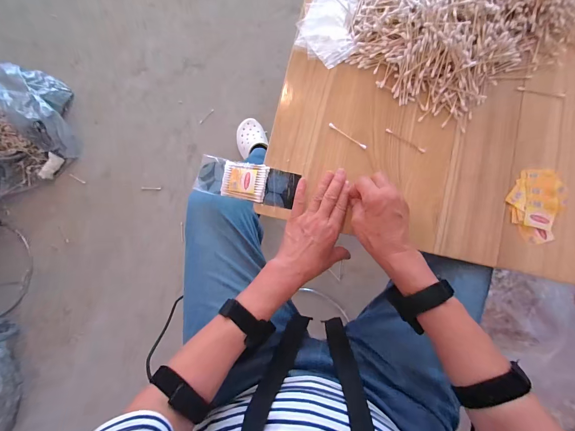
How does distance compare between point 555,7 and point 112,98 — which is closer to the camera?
point 555,7

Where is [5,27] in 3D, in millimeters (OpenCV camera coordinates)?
(-1069, -714, 1043)

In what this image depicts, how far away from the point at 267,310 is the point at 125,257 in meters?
0.89

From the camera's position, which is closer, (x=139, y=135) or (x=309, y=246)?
(x=309, y=246)

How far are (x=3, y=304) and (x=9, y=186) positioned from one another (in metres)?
0.42

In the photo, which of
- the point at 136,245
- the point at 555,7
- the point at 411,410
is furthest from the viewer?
the point at 136,245

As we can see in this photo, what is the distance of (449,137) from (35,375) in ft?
4.61

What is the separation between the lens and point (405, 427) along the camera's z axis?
34.3cm

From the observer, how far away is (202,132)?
1.02 m

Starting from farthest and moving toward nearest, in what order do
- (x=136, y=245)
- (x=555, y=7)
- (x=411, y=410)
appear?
(x=136, y=245) > (x=555, y=7) > (x=411, y=410)

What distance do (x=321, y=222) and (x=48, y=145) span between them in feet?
3.66

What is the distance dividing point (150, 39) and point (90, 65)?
25.3cm

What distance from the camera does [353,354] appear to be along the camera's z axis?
407mm

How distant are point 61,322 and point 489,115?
1.35 metres

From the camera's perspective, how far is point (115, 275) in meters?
1.03

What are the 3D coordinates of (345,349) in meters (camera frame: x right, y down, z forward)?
(0.087, 0.201, 0.415)

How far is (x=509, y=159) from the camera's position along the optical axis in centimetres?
43.2

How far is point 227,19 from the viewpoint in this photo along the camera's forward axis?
1014mm

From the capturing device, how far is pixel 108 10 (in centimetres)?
106.8

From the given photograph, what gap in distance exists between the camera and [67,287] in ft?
3.22

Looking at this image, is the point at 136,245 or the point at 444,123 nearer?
the point at 444,123

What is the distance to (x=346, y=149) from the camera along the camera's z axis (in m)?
0.46

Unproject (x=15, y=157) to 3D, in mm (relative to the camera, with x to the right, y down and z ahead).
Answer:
(-997, -212, 1008)
